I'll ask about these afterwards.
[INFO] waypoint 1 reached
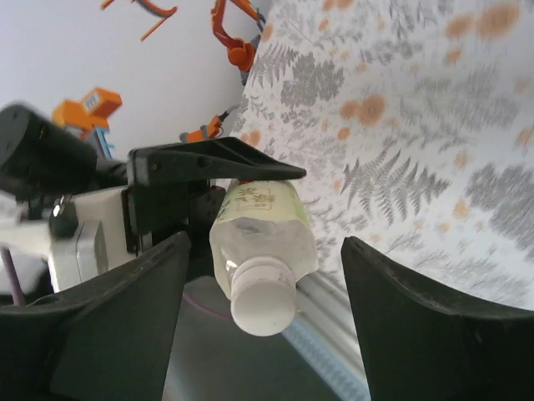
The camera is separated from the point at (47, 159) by 0.237 metres.
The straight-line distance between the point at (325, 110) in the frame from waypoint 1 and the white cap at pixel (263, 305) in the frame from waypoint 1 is 0.466 metres.
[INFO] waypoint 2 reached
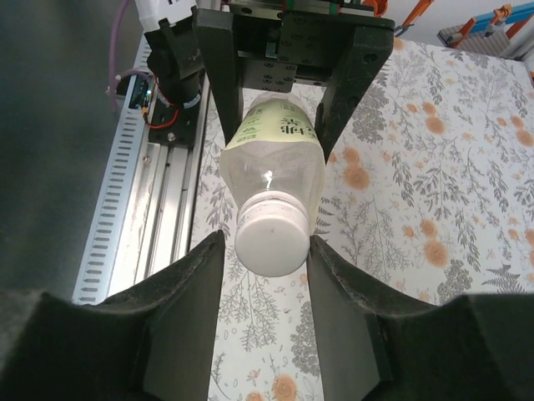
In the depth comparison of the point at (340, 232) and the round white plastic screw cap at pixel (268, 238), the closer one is the round white plastic screw cap at pixel (268, 238).
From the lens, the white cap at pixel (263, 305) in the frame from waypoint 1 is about 0.143 metres away.
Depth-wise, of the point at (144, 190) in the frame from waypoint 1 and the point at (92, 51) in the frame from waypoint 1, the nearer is the point at (144, 190) in the frame from waypoint 1.
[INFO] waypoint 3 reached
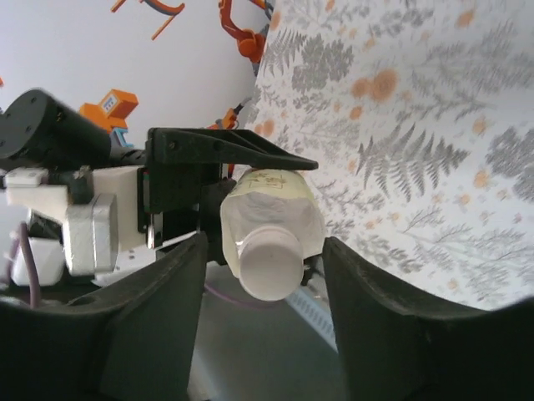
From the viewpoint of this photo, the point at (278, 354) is 0.608 metres away.
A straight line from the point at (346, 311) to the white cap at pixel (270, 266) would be 0.048 metres long.
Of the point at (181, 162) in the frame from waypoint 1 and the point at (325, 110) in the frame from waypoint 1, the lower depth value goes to the point at (181, 162) in the frame from waypoint 1.
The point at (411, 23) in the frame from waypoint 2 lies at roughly 0.759 metres from the camera.
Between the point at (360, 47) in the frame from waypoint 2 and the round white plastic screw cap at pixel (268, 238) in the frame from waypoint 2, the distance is 0.114 metres.
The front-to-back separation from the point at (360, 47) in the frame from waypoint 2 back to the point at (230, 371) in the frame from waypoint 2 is 0.228 metres.
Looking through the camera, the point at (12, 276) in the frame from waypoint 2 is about 0.399 metres away.
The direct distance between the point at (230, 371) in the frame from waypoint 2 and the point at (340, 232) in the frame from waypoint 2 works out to 0.248 metres.
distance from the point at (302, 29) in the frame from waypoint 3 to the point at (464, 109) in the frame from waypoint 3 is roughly 0.378 metres
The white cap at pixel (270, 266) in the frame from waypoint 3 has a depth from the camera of 0.144 metres.
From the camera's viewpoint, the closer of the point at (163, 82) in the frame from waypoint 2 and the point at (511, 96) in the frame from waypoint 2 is the point at (163, 82) in the frame from waypoint 2.
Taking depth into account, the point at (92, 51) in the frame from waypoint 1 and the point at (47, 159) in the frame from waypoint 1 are 0.495 metres apart.
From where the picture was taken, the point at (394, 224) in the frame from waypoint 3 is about 0.434 metres away.
